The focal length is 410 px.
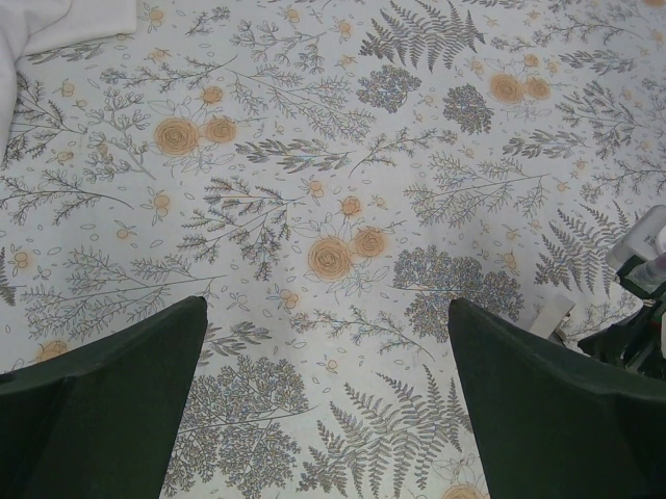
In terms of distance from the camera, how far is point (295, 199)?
377 millimetres

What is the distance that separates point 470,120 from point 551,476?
0.415m

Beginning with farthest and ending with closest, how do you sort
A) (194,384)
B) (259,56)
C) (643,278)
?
(259,56), (194,384), (643,278)

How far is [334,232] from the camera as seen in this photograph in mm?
375

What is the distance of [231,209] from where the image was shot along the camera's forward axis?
365 millimetres

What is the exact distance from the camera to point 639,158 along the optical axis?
46.1 centimetres

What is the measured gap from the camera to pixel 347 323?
355mm

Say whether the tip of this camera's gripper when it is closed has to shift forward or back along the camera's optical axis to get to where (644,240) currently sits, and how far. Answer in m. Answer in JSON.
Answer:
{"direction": "forward", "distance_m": 0.066}

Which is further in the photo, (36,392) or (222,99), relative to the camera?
(222,99)

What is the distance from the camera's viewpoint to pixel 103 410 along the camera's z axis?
0.276 feet

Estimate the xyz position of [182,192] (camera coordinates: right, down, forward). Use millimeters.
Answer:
(-137, -56, 361)

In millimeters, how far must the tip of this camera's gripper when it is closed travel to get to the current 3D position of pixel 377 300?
221

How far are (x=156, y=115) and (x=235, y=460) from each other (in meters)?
0.311

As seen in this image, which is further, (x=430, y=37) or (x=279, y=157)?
(x=430, y=37)

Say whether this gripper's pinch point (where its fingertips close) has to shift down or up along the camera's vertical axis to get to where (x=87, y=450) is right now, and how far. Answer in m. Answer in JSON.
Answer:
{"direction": "down", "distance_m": 0.020}

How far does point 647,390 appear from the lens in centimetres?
6.7

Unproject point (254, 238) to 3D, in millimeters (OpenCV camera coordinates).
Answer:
(-72, -15, 361)

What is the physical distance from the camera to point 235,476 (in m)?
0.309

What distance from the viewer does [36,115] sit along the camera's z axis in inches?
14.08

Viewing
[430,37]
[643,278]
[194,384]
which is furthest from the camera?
[430,37]

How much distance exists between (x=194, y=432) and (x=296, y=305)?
128 mm

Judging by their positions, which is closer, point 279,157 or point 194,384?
point 194,384

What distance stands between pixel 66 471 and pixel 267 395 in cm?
26.6

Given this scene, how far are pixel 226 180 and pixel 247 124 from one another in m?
0.062

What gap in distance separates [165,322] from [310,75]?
36.5cm

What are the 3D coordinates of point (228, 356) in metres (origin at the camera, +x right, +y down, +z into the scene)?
(-0.088, 0.083, 0.331)

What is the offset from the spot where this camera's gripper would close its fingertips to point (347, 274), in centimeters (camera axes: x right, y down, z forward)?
(1.4, 0.0, 21.7)
